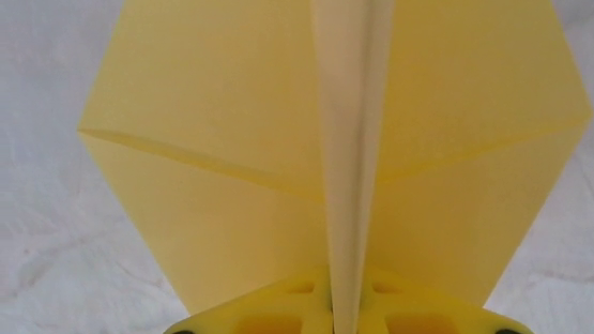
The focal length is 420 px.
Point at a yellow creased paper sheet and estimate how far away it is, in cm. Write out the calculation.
Position in the image: (243, 84)
Edges: (121, 14), (556, 175)
Size in pixels = √((556 - 121)² + (175 - 14)²) = 464 px
Real size ≈ 14.0 cm
Depth = focal length × real size / size in pixels = 420 × 14.0 / 464 = 12.7 cm
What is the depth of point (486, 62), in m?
0.115
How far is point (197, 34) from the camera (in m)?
0.124
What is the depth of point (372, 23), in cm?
11.0
